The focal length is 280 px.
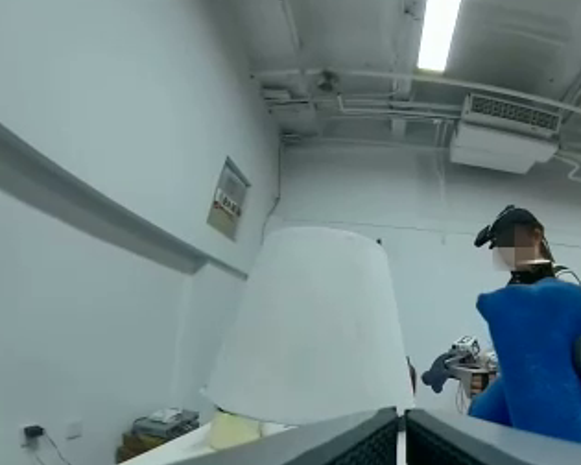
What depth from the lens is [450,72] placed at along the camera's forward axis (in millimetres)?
2225

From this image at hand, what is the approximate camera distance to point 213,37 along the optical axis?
1.93 meters

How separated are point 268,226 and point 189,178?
121.5 cm

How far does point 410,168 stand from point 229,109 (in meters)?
1.84

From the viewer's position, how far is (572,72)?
5.156 feet

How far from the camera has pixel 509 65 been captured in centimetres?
187.8

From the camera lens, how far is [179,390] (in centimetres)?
194.8

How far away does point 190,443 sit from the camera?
0.56 metres

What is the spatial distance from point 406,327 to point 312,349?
95.05 inches

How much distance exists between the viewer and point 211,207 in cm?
220.9

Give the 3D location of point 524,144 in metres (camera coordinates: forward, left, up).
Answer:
(1.930, -2.061, 0.917)

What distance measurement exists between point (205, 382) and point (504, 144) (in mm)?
3377

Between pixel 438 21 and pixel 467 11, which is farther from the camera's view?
pixel 467 11

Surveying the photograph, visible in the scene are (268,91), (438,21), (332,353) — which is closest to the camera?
(332,353)

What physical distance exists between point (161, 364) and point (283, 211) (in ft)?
5.98

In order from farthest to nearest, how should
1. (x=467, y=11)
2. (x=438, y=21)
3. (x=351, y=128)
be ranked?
(x=351, y=128), (x=467, y=11), (x=438, y=21)

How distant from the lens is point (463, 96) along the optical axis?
2285mm

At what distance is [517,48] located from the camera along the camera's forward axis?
1.71m

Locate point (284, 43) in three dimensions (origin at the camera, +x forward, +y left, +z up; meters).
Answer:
(2.270, 0.145, 1.594)

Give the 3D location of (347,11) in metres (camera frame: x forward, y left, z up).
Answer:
(1.980, -0.311, 1.783)

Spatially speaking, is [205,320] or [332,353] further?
[205,320]

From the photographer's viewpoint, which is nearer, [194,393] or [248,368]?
[248,368]

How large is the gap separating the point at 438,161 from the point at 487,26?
1439mm
